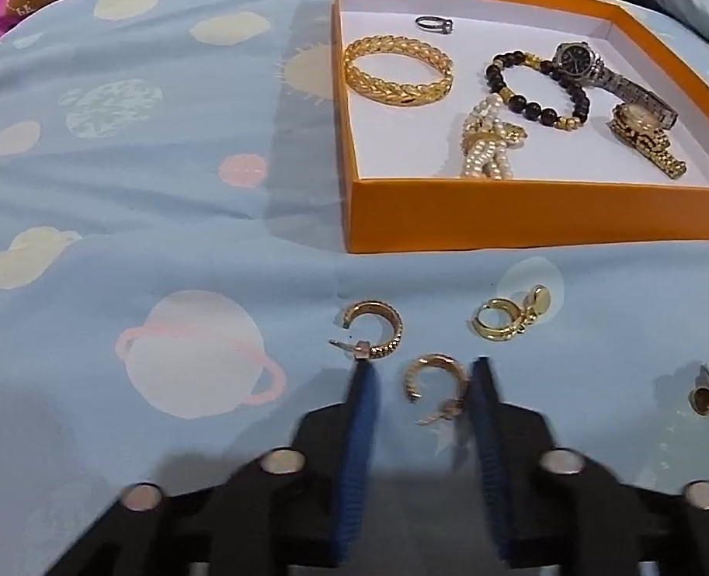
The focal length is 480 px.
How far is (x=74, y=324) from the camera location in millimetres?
134

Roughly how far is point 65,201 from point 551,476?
0.186m

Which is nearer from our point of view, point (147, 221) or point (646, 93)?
point (147, 221)

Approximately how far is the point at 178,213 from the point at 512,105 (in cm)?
15.8

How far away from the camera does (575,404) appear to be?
12.6 centimetres

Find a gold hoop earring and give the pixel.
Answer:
(437, 379)

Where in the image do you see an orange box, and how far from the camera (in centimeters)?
(568,213), 14.3 centimeters

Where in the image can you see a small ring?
(435, 23)

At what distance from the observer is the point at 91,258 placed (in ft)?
0.489

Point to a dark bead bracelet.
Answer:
(538, 88)

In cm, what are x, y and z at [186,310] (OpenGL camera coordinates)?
(-5.2, -0.7, -14.0)

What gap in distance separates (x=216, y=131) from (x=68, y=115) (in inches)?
3.44

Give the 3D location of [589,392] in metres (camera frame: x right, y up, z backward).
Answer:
(0.069, -0.032, -0.128)

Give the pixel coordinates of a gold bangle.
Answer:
(395, 70)

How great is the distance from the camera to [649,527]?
0.201ft

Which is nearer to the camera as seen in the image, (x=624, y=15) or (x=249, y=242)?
(x=249, y=242)

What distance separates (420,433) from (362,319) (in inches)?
1.50

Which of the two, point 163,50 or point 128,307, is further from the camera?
point 163,50

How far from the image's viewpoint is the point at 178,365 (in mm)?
130

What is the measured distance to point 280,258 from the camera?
153 mm

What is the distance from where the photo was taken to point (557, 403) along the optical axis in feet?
0.414

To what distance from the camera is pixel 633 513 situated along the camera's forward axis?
60mm
